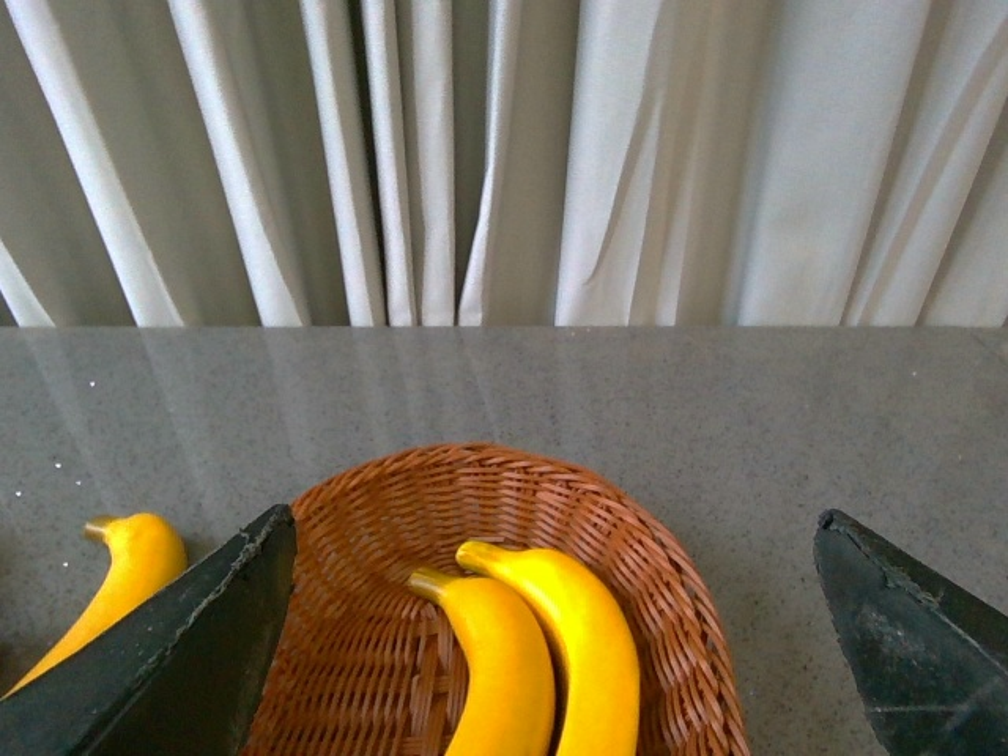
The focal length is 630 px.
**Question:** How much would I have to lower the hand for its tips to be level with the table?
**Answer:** 0.234 metres

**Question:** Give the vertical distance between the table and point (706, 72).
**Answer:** 0.244 metres

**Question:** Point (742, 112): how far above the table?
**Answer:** 0.211 metres

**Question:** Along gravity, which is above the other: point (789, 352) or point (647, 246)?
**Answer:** point (647, 246)

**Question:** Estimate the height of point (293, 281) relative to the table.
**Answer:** 0.048 metres

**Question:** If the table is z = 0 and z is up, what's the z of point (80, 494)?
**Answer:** 0.000 metres

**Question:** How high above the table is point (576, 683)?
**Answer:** 0.049 metres

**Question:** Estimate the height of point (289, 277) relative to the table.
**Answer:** 0.054 metres

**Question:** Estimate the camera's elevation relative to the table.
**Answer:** 0.307 metres

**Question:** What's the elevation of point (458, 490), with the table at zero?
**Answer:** 0.048 metres

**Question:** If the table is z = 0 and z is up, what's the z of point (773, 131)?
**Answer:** 0.197 metres

